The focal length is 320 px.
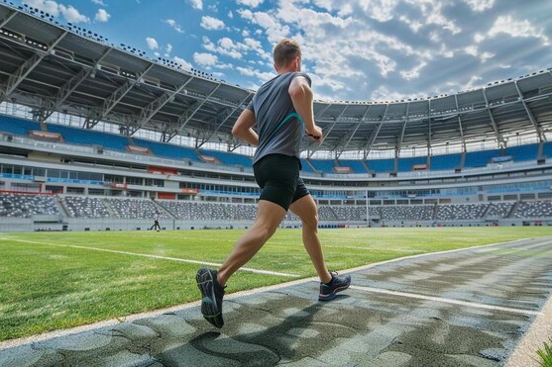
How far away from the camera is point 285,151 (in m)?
2.40

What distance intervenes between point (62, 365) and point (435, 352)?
175cm

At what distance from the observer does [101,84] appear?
41.1m

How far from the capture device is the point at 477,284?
11.2 feet

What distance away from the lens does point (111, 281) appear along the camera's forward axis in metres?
3.66

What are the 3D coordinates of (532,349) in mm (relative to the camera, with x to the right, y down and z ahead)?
(1289, 835, 1605)

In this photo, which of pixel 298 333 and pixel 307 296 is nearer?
pixel 298 333

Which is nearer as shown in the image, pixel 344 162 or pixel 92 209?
pixel 92 209

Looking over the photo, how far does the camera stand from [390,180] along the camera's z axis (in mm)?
67376

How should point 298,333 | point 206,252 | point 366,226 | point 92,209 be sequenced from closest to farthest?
point 298,333
point 206,252
point 92,209
point 366,226

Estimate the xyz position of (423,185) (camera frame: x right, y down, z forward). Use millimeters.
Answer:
(29772, 361, 64357)

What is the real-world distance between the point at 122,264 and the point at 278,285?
10.1ft

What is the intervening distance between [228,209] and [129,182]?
49.5ft

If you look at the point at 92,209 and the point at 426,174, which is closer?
the point at 92,209

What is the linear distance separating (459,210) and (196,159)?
47.4 m

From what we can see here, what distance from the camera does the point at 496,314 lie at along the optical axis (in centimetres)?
226

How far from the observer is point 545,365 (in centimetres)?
139

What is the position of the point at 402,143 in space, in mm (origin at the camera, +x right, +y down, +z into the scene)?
(27074, -8493, 68056)

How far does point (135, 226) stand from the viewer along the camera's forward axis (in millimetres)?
38848

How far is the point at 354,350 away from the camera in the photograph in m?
1.63

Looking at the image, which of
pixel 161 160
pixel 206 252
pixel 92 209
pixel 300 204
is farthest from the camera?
pixel 161 160

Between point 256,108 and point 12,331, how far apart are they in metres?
2.20

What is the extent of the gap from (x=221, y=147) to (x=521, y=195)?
53509mm
